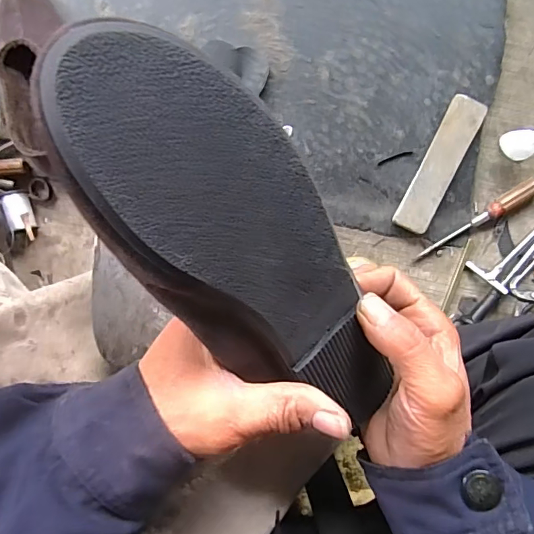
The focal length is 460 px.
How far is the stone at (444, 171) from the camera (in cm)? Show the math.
Endpoints: (473, 98), (407, 230)
Real size ≈ 19.6 cm
Size in pixels = √((473 - 407)² + (230 - 98)²) = 148 px
Depth = focal length · real size / size in pixels = 460 · 19.6 / 148 = 60.9 cm
